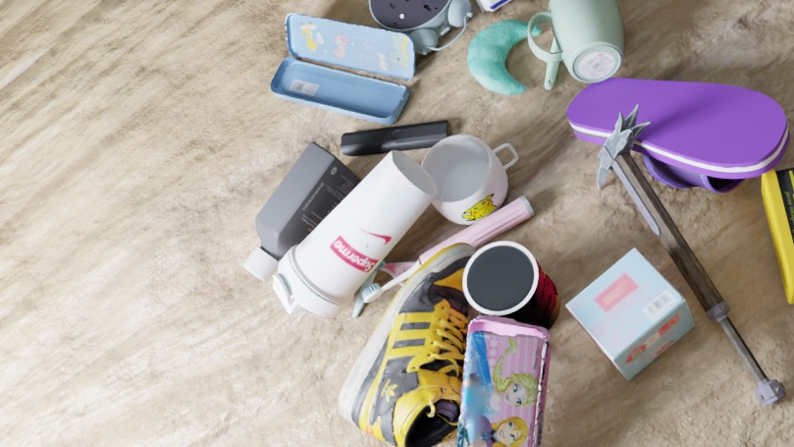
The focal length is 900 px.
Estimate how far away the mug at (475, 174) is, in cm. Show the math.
Edge pixels: (421, 162), (518, 161)
Real size across the view ≈ 11.3 cm
Size in the image = √((518 - 421)² + (162 - 161)²) = 97 px
Depth = focal length · real size / size in the image = 900 · 11.3 / 97 = 104.8 cm
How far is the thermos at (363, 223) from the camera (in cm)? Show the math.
Edge pixels: (285, 309), (424, 171)
Real size across the view ≈ 22.4 cm
Size in the image = √((424 - 285)² + (309 - 171)²) = 196 px
Depth = focal length · real size / size in the image = 900 · 22.4 / 196 = 102.9 cm
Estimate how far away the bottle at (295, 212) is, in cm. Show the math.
Edge pixels: (342, 162), (244, 266)
Real size across the view ≈ 17.7 cm
Size in the image = √((342 - 244)² + (266 - 162)²) = 143 px
Depth = focal length · real size / size in the image = 900 · 17.7 / 143 = 111.4 cm
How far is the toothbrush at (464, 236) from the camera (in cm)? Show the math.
Edge pixels: (355, 299), (529, 200)
Real size across the view ≈ 23.1 cm
Size in the image = √((529 - 355)² + (299 - 200)²) = 200 px
Depth = focal length · real size / size in the image = 900 · 23.1 / 200 = 104.0 cm
